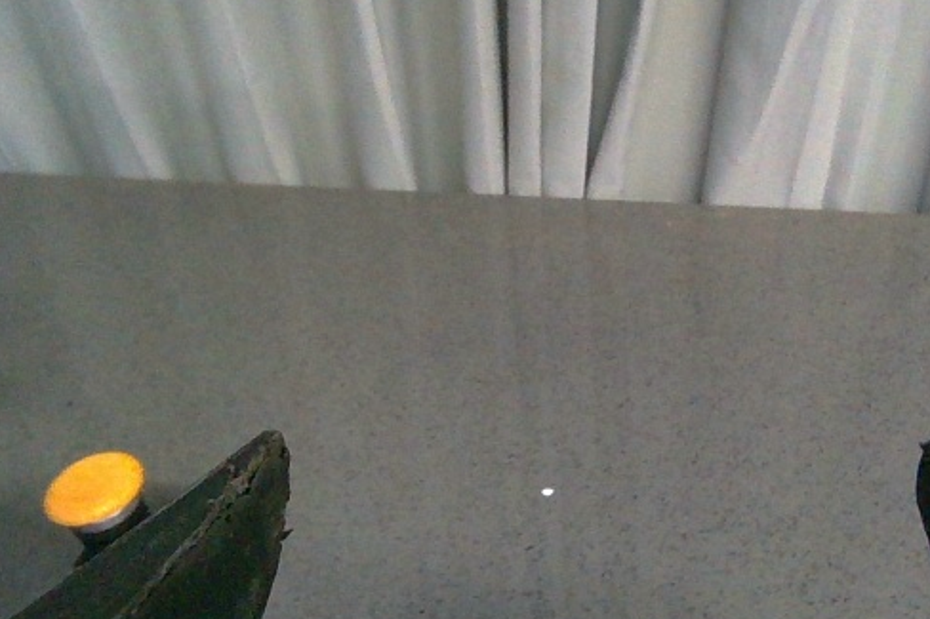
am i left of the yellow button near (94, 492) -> No.
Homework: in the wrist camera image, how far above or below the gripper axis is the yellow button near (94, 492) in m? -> Down: 0.157 metres.
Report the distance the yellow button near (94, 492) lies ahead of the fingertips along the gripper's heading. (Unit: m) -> Roughly 0.148 metres.
